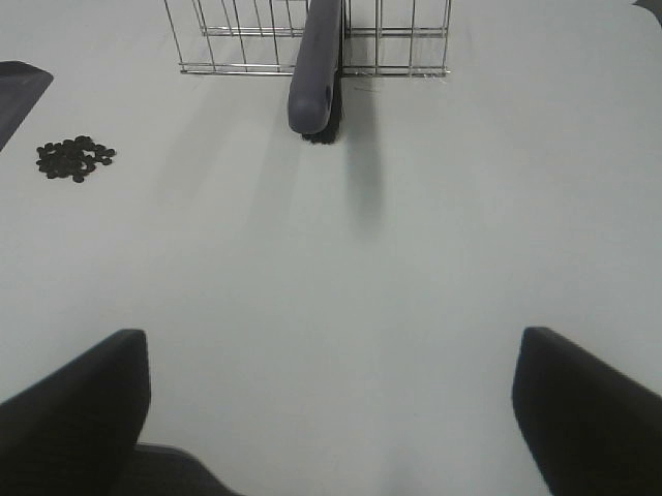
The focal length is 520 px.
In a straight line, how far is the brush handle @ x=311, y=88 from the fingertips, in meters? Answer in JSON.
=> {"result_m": 0.251}
